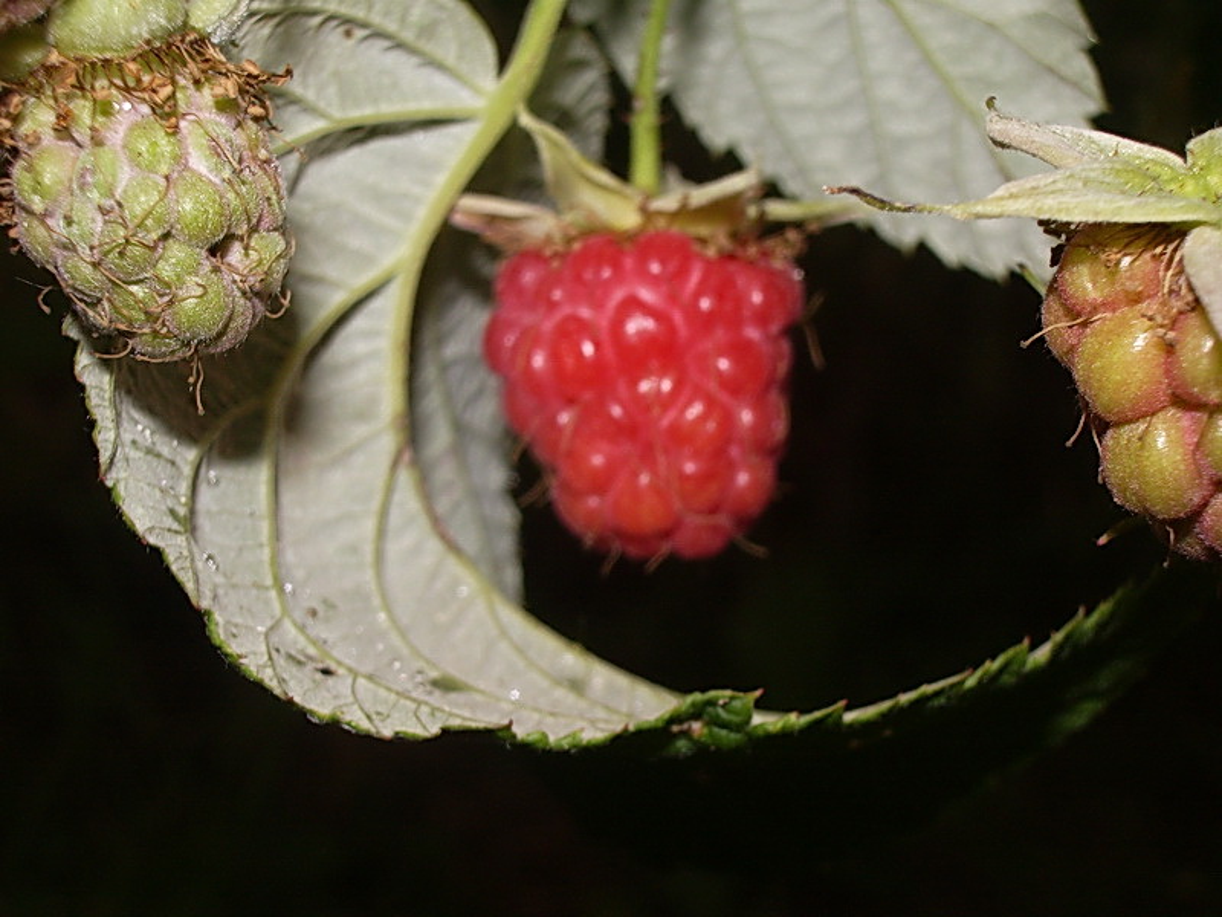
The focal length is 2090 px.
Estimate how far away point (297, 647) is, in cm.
10.8
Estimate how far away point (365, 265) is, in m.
0.116
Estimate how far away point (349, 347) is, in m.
0.119
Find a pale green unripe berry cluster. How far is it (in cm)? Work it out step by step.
Pixel: (151, 207)
Endpoints: (51, 78), (246, 332)
Apparent span = sqrt((246 - 51)^2 + (332 - 78)^2) = 320 px
Actual span: about 1.3 cm
Distance from the camera = focal length * actual span / apparent span = 2090 * 1.3 / 320 = 8.5 cm
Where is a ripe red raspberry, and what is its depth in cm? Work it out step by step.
Pixel: (649, 384)
Endpoints: (594, 234), (707, 555)
Apparent span = sqrt((707 - 594)^2 + (555 - 234)^2) = 340 px
Actual span: about 1.9 cm
Distance from the camera = focal length * actual span / apparent span = 2090 * 1.9 / 340 = 11.7 cm
